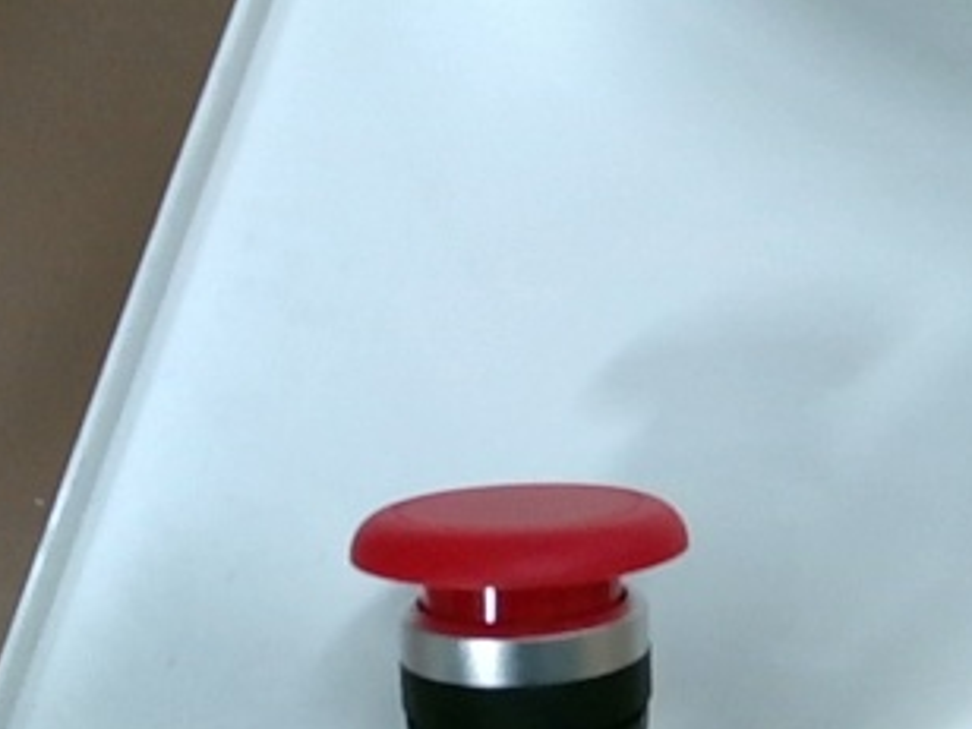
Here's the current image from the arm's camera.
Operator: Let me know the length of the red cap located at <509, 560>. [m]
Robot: roughly 0.036 metres
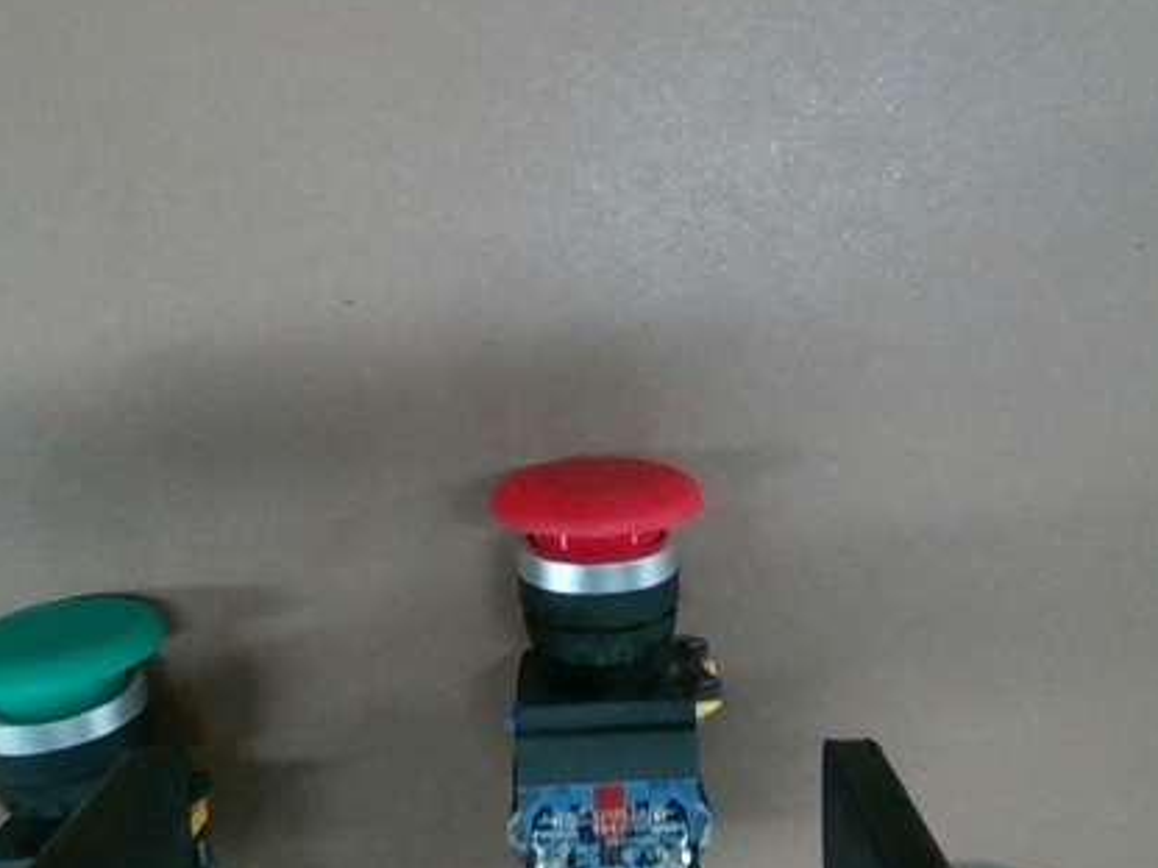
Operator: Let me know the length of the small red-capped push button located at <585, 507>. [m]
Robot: roughly 0.038 metres
